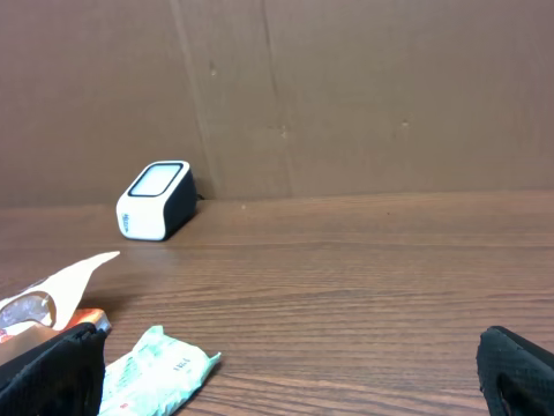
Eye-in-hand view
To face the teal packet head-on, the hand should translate 0.120 metres left and 0.184 metres down.
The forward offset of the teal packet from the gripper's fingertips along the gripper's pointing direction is 0.149 metres.
